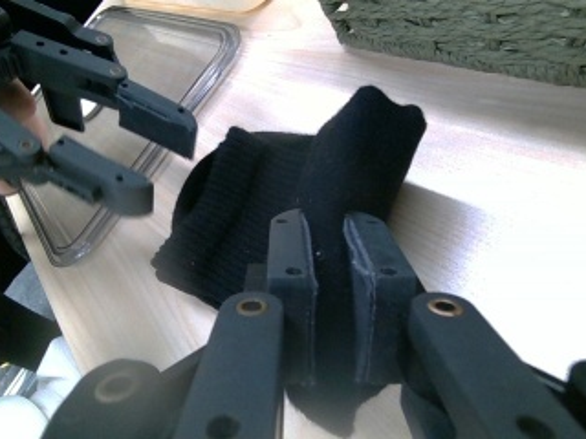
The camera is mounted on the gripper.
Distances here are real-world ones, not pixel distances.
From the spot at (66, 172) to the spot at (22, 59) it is 0.069 m.
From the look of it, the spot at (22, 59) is 0.174 m from the camera.
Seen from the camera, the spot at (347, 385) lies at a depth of 0.091 m.
